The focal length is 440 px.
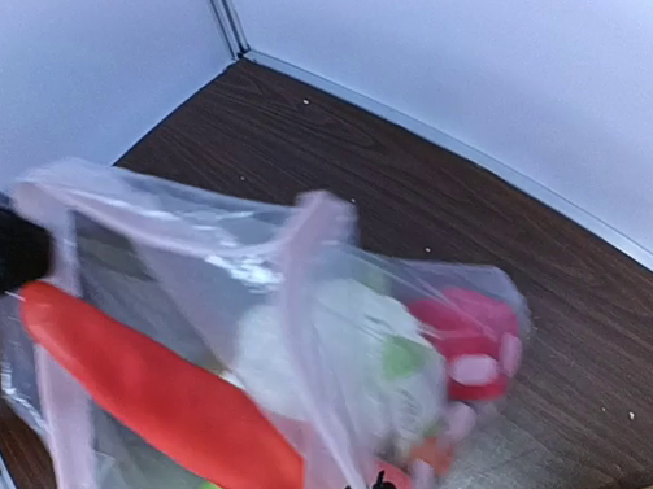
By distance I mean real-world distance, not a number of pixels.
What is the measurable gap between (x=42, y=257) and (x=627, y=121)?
45.7cm

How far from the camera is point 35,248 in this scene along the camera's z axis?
104 millimetres

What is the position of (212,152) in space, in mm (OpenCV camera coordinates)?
(-167, -134, 621)

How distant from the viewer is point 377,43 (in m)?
0.536

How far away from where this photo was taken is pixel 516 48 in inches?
15.41

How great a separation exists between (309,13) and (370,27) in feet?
0.371

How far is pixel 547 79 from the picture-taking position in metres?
0.390

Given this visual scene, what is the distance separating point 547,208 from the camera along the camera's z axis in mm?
471

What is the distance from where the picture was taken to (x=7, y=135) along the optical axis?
1.756 ft

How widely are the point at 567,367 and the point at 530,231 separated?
161mm

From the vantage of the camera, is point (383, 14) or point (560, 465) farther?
point (383, 14)

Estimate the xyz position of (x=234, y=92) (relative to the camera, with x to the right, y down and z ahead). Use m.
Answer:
(-0.154, -0.249, 0.689)

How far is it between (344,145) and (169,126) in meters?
0.306

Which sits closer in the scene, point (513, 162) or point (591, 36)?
point (591, 36)

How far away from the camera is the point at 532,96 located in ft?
1.378

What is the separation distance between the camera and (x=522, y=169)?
19.92 inches

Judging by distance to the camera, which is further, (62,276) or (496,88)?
(496,88)

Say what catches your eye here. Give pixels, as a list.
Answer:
- carrot (166, 400)
